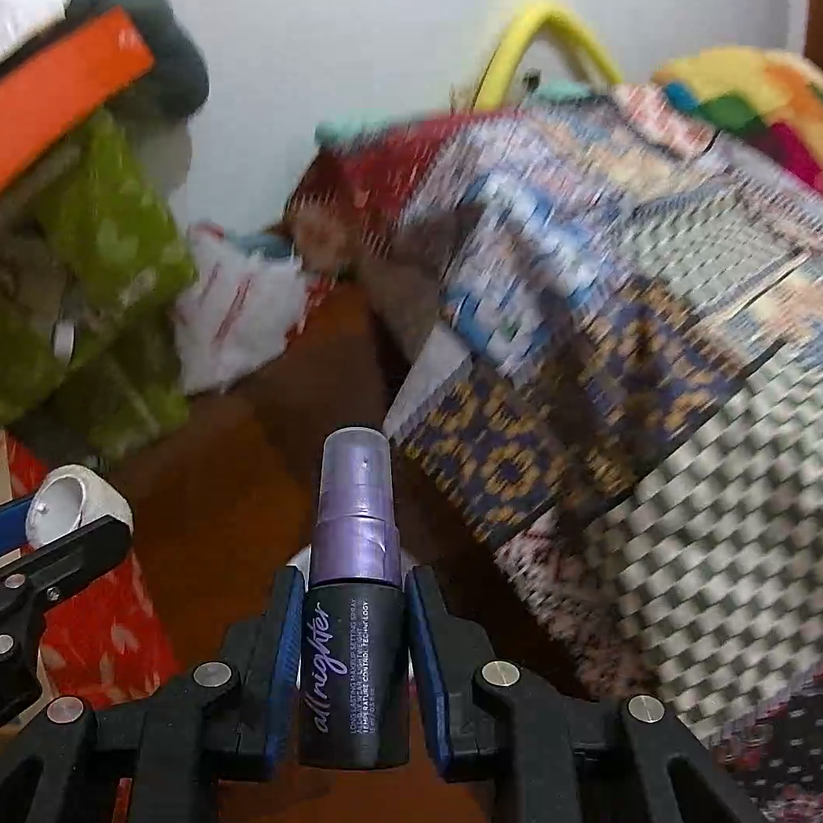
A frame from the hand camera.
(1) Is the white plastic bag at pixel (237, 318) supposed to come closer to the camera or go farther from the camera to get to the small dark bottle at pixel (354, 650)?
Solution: closer
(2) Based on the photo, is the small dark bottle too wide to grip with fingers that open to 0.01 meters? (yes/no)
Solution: yes
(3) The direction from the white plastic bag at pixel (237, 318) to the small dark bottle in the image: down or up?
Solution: down
